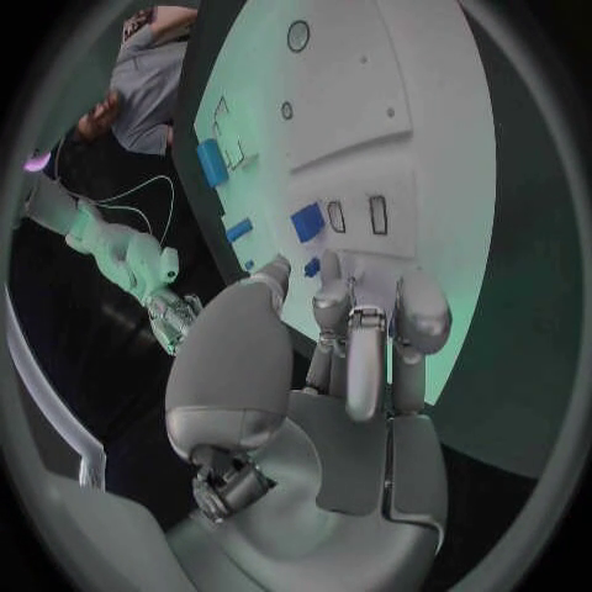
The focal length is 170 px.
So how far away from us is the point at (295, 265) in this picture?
~8.8 inches.
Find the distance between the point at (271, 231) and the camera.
~8.6 inches.
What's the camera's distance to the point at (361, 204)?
~4.4 inches.
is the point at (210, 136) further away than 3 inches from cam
Yes.
